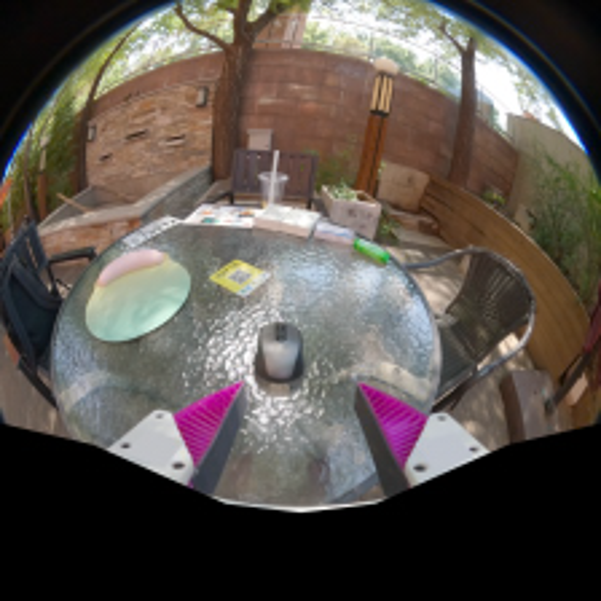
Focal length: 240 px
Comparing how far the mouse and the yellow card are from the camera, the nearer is the mouse.
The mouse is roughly 5.2 cm across.
